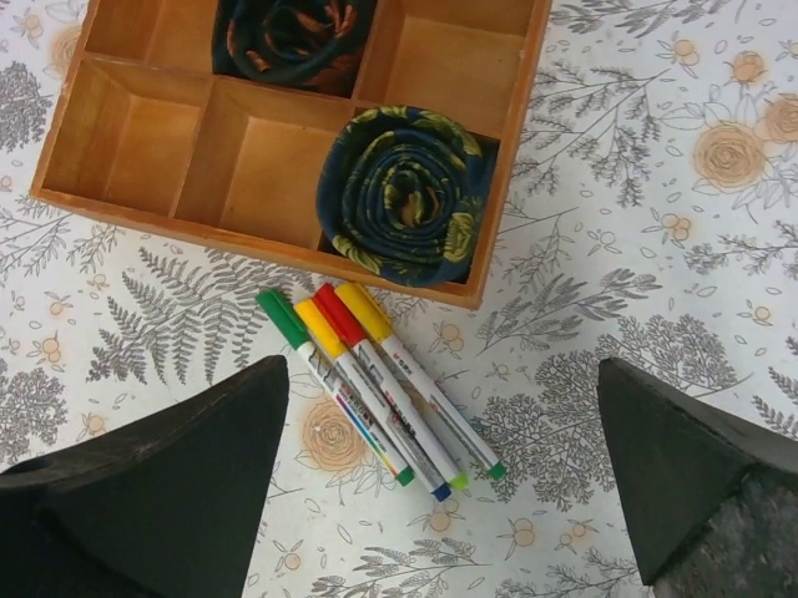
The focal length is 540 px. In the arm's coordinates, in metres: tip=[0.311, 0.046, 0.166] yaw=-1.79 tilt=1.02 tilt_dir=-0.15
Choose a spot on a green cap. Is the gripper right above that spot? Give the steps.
Green cap: pixel (273, 302)
Spot straight below the gripper: (476, 372)
Offset right in the picture: about -0.119 m
Offset up in the picture: about 0.041 m
Picture right, in the arm's axes = (cos(yaw), sin(yaw)) = (cos(-1.79), sin(-1.79)) = (-0.217, -0.976)
Picture up, in the arm's axes = (-sin(yaw), cos(yaw)) = (0.976, -0.217)
Move = offset right * picture right + offset up * picture up = -0.119 * (-0.217, -0.976) + 0.041 * (0.976, -0.217) = (0.066, 0.107) m
Target = tip + move = (0.311, 0.046) + (0.066, 0.107) = (0.377, 0.153) m
Distance to move = sqrt(0.066^2 + 0.107^2) = 0.126 m
Lined up (within 0.02 m)? 0.126 >= 0.02, so no
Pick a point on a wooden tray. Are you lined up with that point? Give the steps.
Wooden tray: pixel (173, 142)
Spot straight below the gripper: (476, 372)
Offset right in the picture: about -0.192 m
Offset up in the picture: about 0.147 m
Picture right, in the arm's axes = (cos(yaw), sin(yaw)) = (cos(-1.79), sin(-1.79)) = (-0.217, -0.976)
Picture up, in the arm's axes = (-sin(yaw), cos(yaw)) = (0.976, -0.217)
Move = offset right * picture right + offset up * picture up = -0.192 * (-0.217, -0.976) + 0.147 * (0.976, -0.217) = (0.185, 0.155) m
Target = tip + move = (0.311, 0.046) + (0.185, 0.155) = (0.496, 0.201) m
Distance to move = sqrt(0.185^2 + 0.155^2) = 0.241 m
Lined up (within 0.02 m)? 0.241 >= 0.02, so no
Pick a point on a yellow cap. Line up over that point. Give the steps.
Yellow cap: pixel (357, 299)
Spot straight below the gripper: (476, 372)
Offset right in the picture: about -0.068 m
Offset up in the picture: about 0.041 m
Picture right, in the arm's axes = (cos(yaw), sin(yaw)) = (cos(-1.79), sin(-1.79)) = (-0.217, -0.976)
Picture up, in the arm's axes = (-sin(yaw), cos(yaw)) = (0.976, -0.217)
Move = offset right * picture right + offset up * picture up = -0.068 * (-0.217, -0.976) + 0.041 * (0.976, -0.217) = (0.055, 0.057) m
Target = tip + move = (0.311, 0.046) + (0.055, 0.057) = (0.366, 0.103) m
Distance to move = sqrt(0.055^2 + 0.057^2) = 0.079 m
Already lined up (within 0.02 m)? 0.079 >= 0.02, so no
